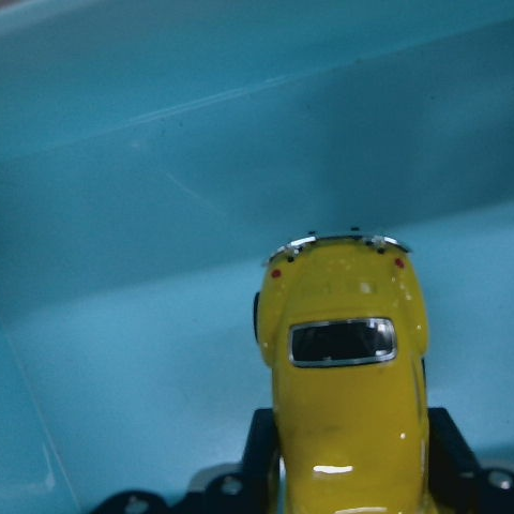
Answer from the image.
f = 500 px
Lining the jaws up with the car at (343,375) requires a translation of 0.005 metres left and 0.032 metres up.
